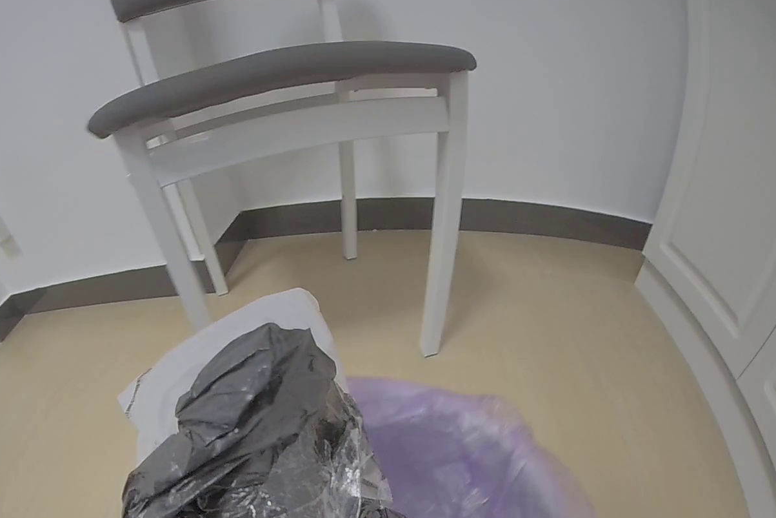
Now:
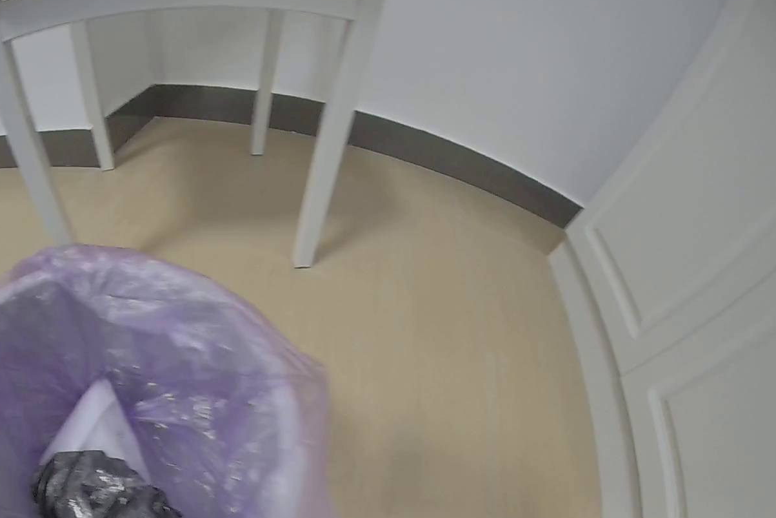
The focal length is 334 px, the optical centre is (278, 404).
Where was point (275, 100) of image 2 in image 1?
[358, 204]
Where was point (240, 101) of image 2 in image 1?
[322, 212]
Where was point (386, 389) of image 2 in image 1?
hidden
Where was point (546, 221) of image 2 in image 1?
[623, 248]
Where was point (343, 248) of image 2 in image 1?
[460, 329]
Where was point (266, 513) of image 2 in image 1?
out of view
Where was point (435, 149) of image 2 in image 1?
[504, 213]
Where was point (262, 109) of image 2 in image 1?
[350, 215]
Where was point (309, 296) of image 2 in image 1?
[446, 381]
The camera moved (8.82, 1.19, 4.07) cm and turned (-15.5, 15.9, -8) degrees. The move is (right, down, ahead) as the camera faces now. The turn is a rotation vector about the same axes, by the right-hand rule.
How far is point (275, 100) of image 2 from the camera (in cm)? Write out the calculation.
In image 1: (358, 204)
Lens distortion: too large to triangulate
Depth ≈ 63.2 cm
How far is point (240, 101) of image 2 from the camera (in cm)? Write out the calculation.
In image 1: (322, 212)
Lens distortion: too large to triangulate
Depth ≈ 64.0 cm
